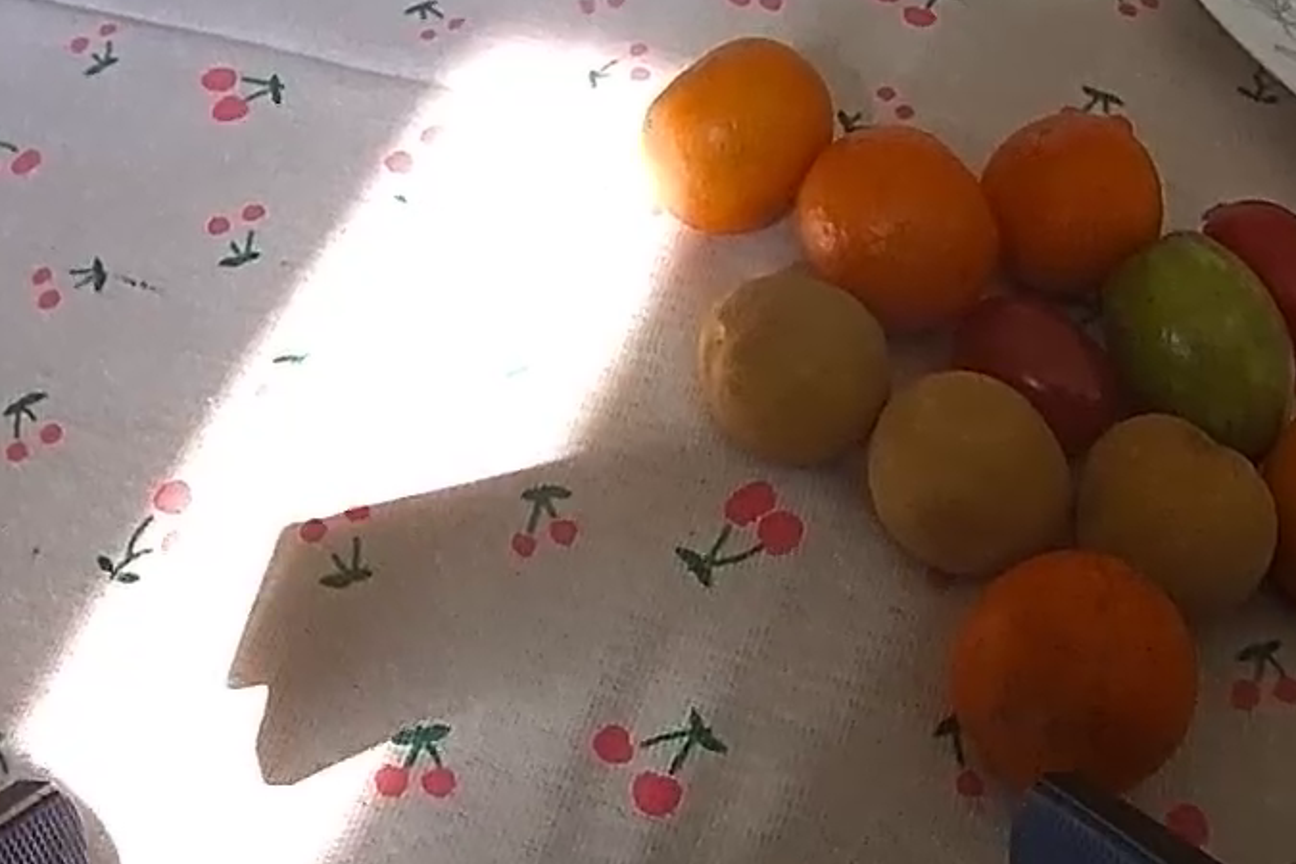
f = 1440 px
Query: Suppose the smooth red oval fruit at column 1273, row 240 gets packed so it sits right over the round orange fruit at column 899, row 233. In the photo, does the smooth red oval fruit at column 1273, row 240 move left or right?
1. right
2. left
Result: 2
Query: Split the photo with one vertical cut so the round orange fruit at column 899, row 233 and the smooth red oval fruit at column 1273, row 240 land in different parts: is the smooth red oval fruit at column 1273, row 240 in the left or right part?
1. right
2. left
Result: 1
